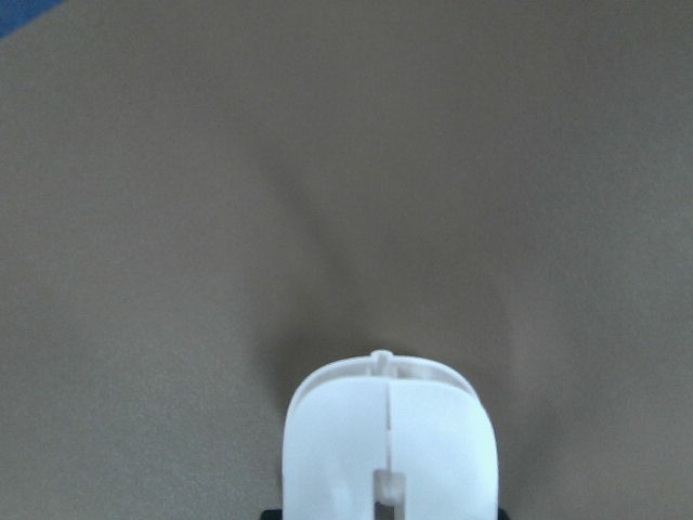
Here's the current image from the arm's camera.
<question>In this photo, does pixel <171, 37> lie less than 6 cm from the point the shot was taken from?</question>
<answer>No.</answer>
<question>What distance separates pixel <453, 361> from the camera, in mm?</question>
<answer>About 148 mm.</answer>
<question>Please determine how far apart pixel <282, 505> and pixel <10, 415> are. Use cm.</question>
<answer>Just about 8.6 cm.</answer>
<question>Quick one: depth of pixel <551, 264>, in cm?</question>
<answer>It's about 14.2 cm away.</answer>
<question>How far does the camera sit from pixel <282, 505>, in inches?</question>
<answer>It's 6.1 in away.</answer>
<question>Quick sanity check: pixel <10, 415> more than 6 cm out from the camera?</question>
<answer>Yes.</answer>
